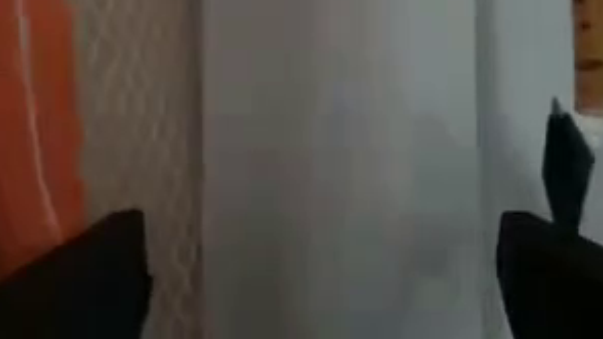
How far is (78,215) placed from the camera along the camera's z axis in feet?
0.30

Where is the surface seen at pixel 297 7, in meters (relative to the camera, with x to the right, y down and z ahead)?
(-0.001, -0.025, 0.099)

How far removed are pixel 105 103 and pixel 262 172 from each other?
0.03 metres

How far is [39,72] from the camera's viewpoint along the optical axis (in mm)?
85

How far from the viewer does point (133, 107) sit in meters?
0.10

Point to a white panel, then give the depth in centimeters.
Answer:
[334, 123], 10.0 centimeters

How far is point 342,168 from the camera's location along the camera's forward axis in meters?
0.10

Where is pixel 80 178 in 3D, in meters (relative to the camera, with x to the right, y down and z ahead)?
(-0.031, 0.001, 0.092)

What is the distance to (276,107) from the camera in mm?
101

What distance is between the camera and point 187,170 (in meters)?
0.10

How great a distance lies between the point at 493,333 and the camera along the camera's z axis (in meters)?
0.12

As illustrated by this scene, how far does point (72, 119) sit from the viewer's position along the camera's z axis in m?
0.09

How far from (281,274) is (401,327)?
0.070 ft
